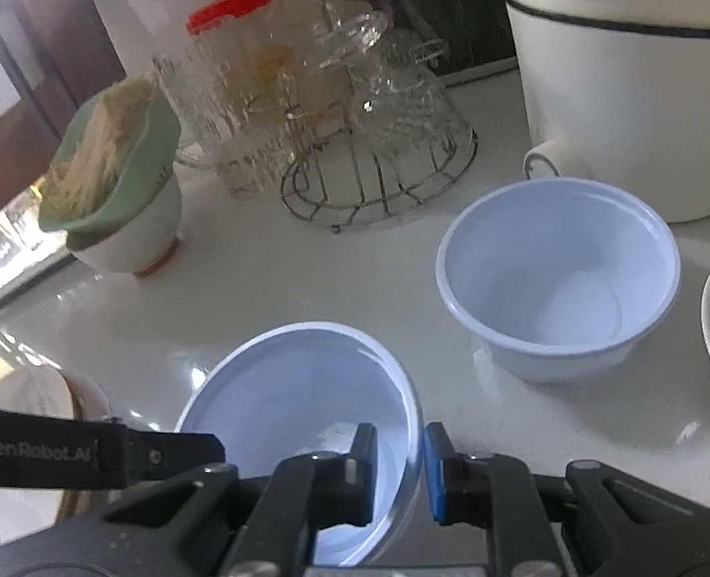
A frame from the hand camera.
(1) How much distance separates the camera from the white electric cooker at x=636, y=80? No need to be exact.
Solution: 20 cm
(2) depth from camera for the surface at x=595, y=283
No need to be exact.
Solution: 25 cm
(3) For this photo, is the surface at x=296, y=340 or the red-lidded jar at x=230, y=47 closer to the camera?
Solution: the surface at x=296, y=340
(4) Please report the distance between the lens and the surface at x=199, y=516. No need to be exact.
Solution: 7 cm
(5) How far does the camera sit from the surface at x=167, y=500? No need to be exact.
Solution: 8 cm
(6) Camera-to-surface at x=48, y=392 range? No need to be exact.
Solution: 28 cm
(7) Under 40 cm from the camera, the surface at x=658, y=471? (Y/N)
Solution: Y
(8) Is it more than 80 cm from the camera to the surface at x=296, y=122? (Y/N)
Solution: N
